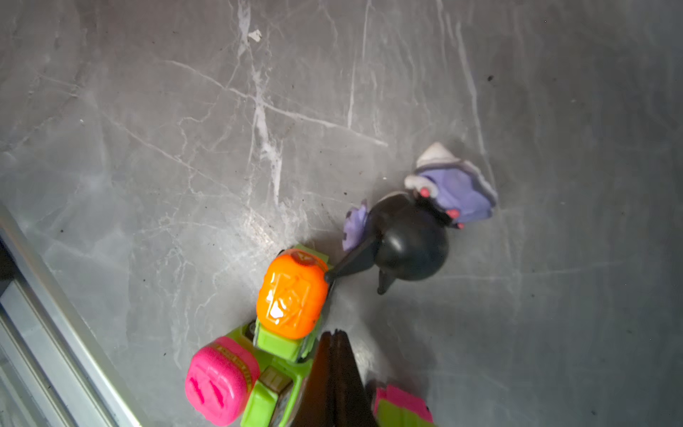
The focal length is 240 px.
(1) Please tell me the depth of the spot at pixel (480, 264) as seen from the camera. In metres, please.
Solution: 0.110 metres.
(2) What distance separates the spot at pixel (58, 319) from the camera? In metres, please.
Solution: 0.160 metres.
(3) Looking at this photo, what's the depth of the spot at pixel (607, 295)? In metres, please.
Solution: 0.101 metres.
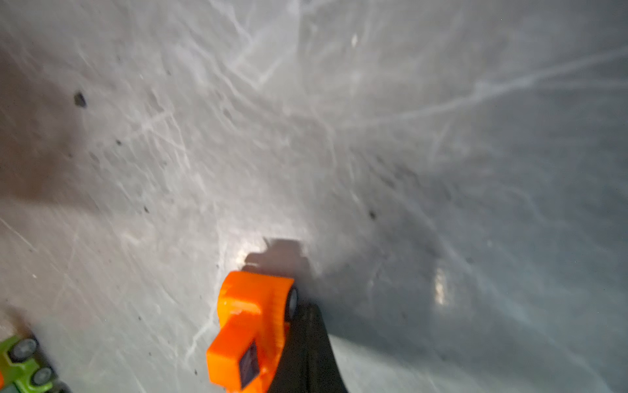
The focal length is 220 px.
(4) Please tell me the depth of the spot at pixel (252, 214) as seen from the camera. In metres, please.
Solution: 0.096 metres.
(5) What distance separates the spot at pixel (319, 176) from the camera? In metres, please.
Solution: 0.084 metres.
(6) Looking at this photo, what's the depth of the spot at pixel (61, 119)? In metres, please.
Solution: 0.116 metres.
